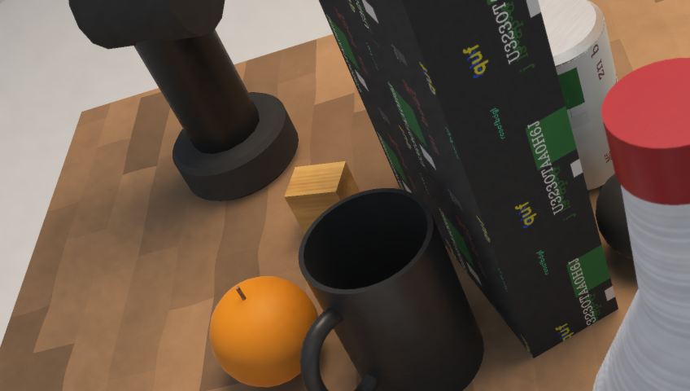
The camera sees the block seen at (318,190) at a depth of 653 mm.
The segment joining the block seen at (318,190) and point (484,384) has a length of 183 mm.
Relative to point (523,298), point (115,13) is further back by 139 mm.
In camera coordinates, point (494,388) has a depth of 539 mm.
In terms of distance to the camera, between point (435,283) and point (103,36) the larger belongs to point (103,36).
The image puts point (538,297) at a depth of 518 mm.
